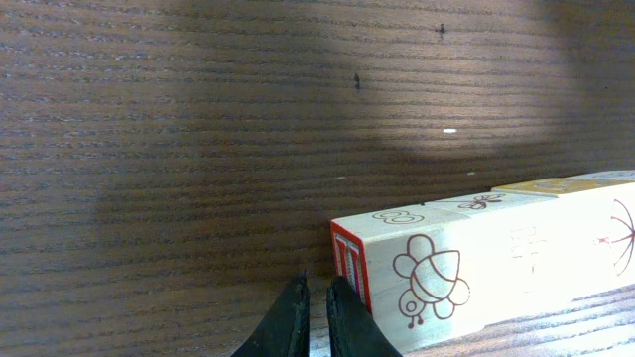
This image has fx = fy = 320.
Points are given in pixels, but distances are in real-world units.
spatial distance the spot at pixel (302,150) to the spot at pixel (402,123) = 3.6 cm
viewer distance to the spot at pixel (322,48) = 10.1 cm
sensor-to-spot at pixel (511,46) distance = 12.2 cm
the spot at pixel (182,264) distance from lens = 9.0 cm
